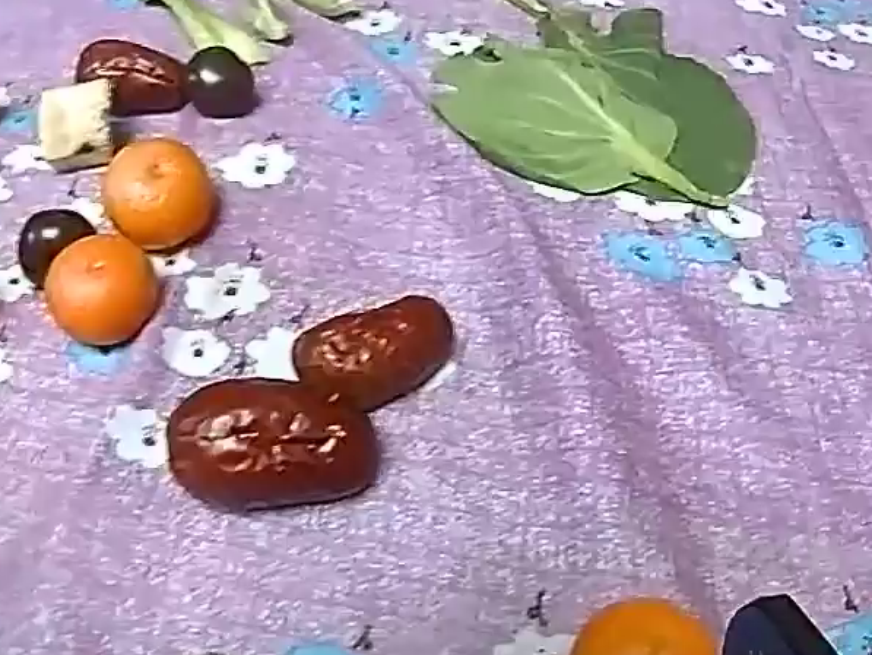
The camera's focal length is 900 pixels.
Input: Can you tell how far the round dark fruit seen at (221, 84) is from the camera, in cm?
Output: 30.0 cm
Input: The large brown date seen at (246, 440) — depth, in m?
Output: 0.200 m
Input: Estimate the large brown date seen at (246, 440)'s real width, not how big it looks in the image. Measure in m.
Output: 0.029 m
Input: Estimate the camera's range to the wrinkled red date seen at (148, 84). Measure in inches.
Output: 12.2 in
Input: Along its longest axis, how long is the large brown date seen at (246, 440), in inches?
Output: 1.9 in
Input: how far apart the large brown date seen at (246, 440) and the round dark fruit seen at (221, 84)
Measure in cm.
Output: 15.1 cm
